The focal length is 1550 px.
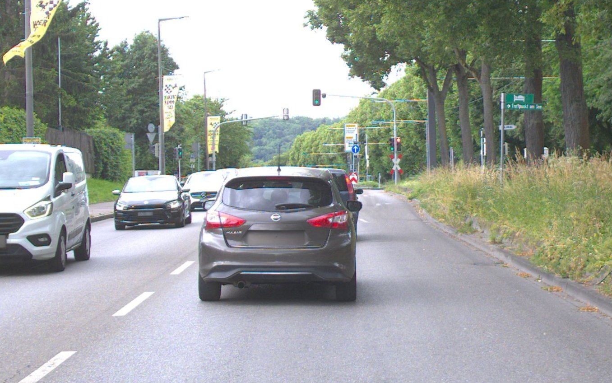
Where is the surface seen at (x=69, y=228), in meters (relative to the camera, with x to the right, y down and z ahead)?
(-3.60, 0.56, 23.63)

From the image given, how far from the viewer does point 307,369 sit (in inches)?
460

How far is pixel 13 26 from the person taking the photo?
2980 inches

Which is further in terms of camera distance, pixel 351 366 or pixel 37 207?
pixel 37 207

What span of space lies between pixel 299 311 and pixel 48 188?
8.72m

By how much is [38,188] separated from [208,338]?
10764 mm

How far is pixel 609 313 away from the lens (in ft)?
53.2

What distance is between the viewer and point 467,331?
569 inches

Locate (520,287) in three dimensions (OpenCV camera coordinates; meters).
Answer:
(2.73, 1.21, 19.62)

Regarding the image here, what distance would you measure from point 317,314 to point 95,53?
210ft

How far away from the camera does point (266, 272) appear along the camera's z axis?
16386mm

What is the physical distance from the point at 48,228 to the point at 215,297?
7.10m

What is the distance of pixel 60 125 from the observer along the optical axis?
219ft

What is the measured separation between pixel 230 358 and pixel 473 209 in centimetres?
2493

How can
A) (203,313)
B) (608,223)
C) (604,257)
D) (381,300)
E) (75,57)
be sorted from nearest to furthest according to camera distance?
(203,313), (381,300), (604,257), (608,223), (75,57)

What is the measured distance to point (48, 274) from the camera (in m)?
23.1

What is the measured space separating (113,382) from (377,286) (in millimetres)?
9078

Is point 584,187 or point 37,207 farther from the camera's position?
point 584,187

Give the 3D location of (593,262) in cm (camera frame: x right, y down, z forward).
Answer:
(362, 89, 1940)

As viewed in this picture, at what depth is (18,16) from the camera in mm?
76050

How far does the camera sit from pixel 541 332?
47.2 feet

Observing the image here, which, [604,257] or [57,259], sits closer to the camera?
[604,257]

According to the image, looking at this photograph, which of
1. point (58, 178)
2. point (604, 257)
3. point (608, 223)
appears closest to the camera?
point (604, 257)
